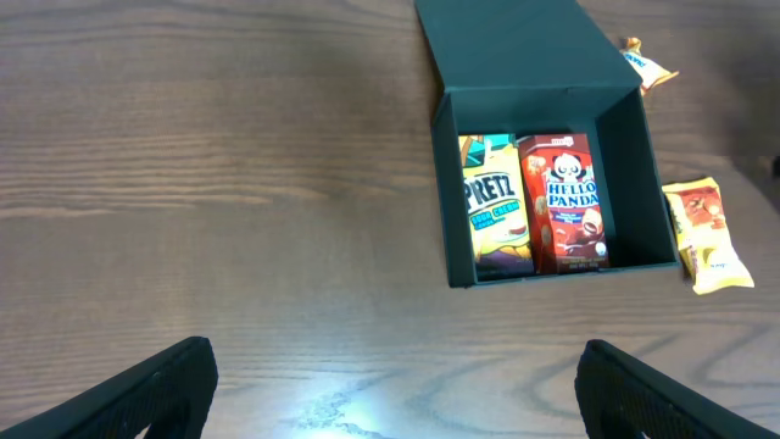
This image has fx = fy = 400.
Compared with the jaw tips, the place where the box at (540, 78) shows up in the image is higher.
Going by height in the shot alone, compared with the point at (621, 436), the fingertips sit higher.
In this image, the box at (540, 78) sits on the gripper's right.
